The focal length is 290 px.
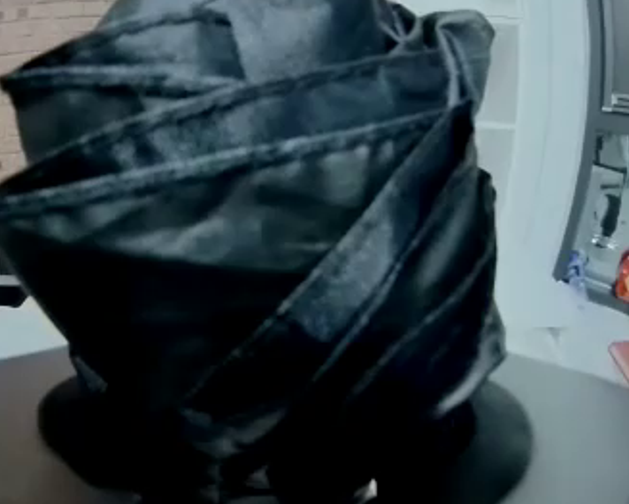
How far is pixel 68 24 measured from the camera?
22.77 inches

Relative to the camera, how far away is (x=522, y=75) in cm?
50.3

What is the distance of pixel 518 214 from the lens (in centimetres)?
67.8

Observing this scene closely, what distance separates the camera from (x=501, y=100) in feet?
2.004

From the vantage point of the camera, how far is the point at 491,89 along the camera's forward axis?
0.651 meters

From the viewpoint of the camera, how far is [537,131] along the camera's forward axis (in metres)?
0.598

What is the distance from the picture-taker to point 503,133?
1.994 feet

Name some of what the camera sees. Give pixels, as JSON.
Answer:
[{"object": "umbrella", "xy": [268, 276]}]

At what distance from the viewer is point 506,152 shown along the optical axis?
0.615m
